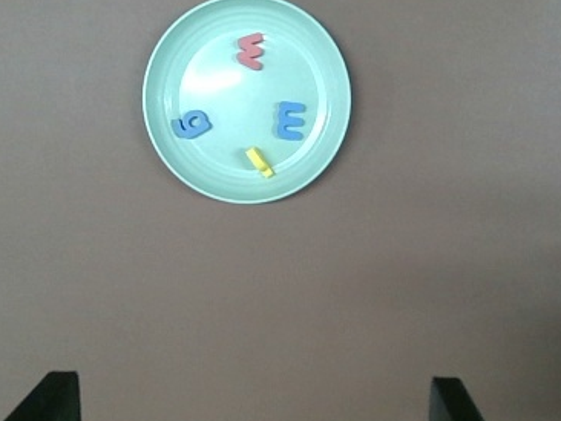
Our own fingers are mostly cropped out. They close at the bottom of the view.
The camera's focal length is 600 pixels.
If the end effector should aim straight at the small yellow hooked lowercase letter at (253, 152), what in-plane move is needed? Give it in cm. Round it. 3 centimeters left and 5 centimeters up
If the end effector travels 60 centimeters straight along where it's pointed, does it stop short of the small yellow hooked lowercase letter at (253, 152)? True or false? false
